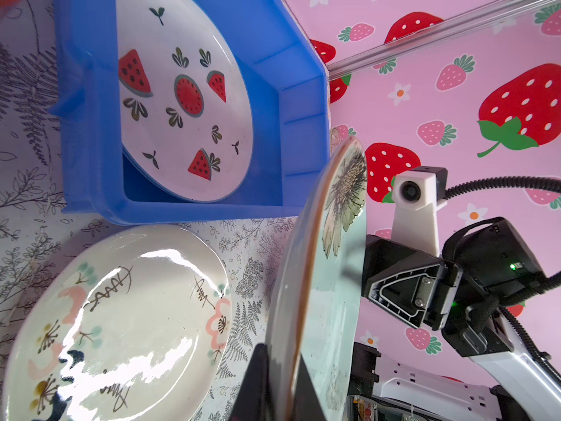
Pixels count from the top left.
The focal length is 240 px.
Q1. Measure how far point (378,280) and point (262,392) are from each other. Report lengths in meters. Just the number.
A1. 0.158

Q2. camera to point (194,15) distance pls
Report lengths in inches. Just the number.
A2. 10.5

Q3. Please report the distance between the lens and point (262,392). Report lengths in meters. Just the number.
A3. 0.066

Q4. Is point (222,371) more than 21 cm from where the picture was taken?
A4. yes

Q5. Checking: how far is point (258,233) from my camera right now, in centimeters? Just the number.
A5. 40.1

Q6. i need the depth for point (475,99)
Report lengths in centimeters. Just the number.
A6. 65.2

